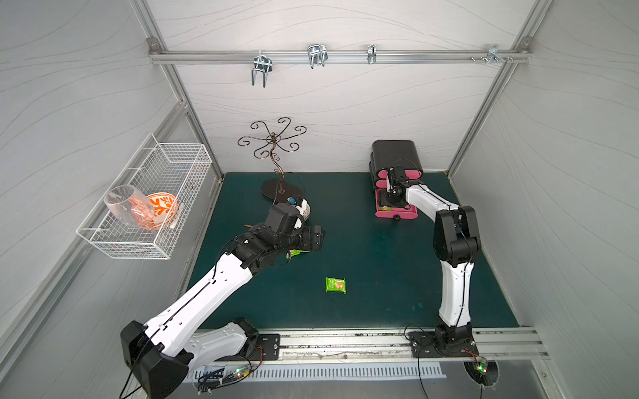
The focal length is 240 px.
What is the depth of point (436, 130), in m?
1.10
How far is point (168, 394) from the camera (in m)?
0.42
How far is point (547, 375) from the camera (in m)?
0.71
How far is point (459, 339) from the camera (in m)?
0.66
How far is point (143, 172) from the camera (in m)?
0.71
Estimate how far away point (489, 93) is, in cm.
94.6
